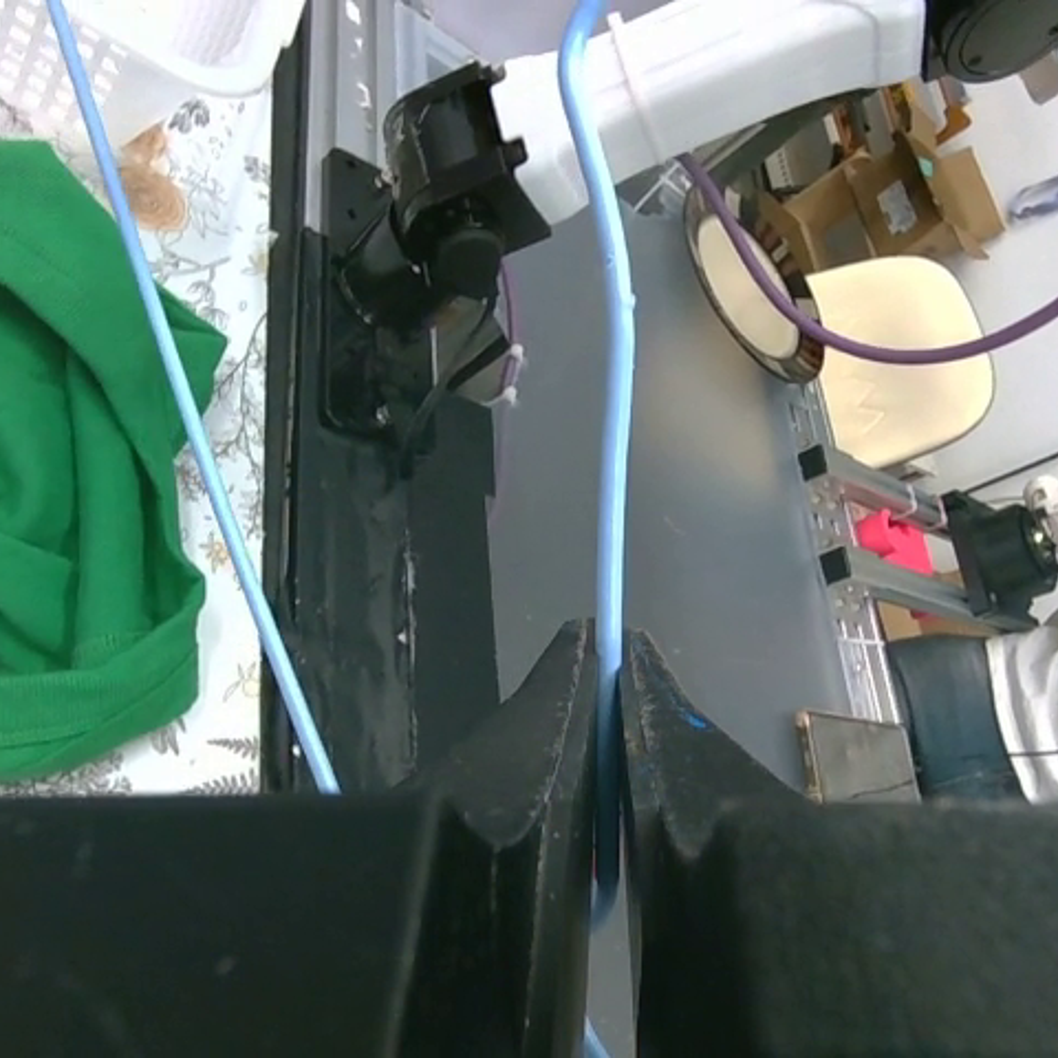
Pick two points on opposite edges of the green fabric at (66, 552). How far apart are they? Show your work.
Real span ≈ 22.5 cm
Edges: (66, 170), (66, 768)
Apparent span = 768 - 170 = 598 px
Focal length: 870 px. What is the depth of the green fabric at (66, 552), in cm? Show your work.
Distance = focal length × real span / apparent span = 870 × 22.5 / 598 = 32.7 cm
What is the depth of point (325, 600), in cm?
43.0
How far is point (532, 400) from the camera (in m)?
0.593
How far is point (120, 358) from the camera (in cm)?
33.3
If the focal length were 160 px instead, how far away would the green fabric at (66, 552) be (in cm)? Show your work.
Distance = focal length × real span / apparent span = 160 × 22.5 / 598 = 6.0 cm
